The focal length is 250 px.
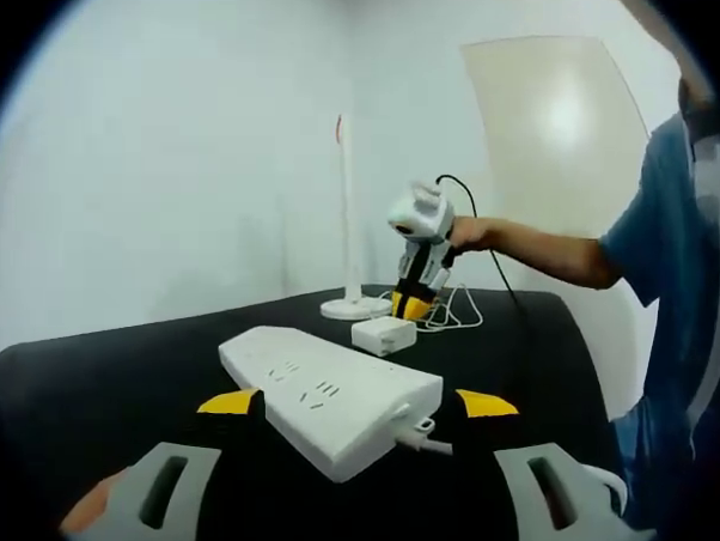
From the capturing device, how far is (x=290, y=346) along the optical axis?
19.1 cm

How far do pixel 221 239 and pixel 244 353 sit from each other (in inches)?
17.57

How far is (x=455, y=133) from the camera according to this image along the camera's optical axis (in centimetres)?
69.6

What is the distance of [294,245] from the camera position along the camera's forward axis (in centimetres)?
72.1

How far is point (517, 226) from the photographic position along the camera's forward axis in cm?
32.2

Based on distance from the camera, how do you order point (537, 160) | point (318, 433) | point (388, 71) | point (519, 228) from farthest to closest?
point (388, 71)
point (537, 160)
point (519, 228)
point (318, 433)

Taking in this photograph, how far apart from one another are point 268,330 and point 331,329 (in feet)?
0.538

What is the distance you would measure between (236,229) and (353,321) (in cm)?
37.9

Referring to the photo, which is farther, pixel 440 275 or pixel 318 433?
pixel 440 275

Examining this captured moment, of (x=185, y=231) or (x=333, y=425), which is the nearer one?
(x=333, y=425)

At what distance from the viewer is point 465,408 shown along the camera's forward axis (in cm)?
8.5

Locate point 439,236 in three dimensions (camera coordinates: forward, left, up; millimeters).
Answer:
(313, -102, 44)

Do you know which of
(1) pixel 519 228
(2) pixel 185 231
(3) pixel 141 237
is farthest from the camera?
(2) pixel 185 231

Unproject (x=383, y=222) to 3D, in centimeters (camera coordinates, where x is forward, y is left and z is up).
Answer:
(89.9, -8.4, 17.4)

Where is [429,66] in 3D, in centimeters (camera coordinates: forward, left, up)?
(69.1, -26.5, 76.4)

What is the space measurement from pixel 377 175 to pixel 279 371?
856 millimetres

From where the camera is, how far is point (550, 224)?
0.566 metres

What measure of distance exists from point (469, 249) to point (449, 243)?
0.047m

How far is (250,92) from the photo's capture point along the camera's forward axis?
1.826 ft

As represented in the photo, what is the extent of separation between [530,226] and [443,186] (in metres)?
0.306

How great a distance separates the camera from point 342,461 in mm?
89

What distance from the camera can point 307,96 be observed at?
73.0cm
